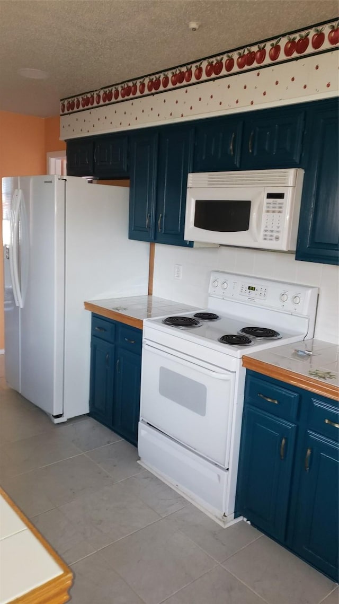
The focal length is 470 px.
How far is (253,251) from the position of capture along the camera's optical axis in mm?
2918

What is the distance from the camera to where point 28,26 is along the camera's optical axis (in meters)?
2.40

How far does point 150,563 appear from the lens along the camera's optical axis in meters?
2.12

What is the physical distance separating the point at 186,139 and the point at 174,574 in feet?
7.84

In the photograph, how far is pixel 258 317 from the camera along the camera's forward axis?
9.28 feet

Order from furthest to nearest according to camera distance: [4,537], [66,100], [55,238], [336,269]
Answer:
1. [66,100]
2. [55,238]
3. [336,269]
4. [4,537]

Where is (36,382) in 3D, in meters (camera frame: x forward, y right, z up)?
(3.57, -1.02, -0.61)

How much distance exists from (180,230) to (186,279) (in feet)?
1.54

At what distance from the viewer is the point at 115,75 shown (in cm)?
318

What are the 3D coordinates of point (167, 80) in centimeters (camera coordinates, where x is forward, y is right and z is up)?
(302, -1, 143)

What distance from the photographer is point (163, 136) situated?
3.11 m

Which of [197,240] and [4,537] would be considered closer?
[4,537]

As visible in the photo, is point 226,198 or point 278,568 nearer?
point 278,568

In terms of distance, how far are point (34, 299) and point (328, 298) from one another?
2089 mm

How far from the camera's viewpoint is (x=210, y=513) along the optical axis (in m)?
2.48

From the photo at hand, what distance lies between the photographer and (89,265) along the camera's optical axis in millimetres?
3400

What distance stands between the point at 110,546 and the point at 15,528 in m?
1.38

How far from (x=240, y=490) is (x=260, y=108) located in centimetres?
199

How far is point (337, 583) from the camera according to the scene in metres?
2.03

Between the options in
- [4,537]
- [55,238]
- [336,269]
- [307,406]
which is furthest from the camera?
[55,238]

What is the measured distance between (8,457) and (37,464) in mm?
213

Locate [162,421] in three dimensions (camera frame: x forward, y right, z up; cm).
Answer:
(274, -4, -70)

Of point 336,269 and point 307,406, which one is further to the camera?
point 336,269
